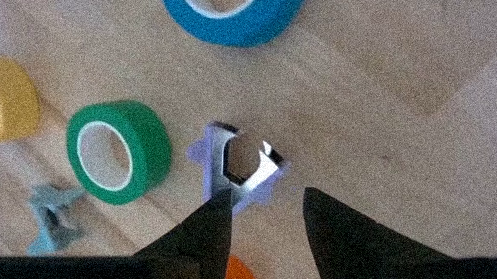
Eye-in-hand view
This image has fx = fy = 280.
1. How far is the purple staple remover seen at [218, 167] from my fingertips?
4.2 cm
